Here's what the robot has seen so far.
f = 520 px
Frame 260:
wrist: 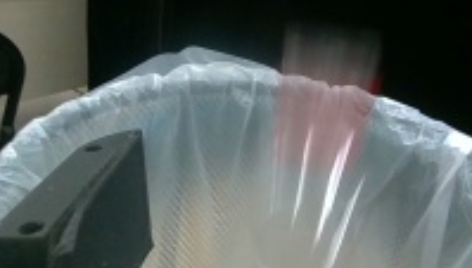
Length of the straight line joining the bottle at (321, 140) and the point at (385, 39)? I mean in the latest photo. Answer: Approximately 1.053 meters
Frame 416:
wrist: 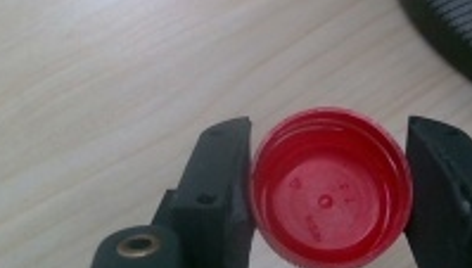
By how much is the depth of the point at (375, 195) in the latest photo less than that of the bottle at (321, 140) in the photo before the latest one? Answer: 0.198 meters
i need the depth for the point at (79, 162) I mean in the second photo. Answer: Approximately 0.179 meters
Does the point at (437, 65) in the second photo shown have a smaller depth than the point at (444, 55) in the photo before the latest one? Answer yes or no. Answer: Yes
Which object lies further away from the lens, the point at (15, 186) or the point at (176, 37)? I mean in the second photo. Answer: The point at (176, 37)
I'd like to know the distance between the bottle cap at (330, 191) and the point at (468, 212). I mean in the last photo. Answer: Approximately 0.029 meters
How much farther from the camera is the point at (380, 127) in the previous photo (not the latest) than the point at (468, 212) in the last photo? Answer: 0.208 meters
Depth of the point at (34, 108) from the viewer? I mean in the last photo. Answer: Approximately 0.192 meters
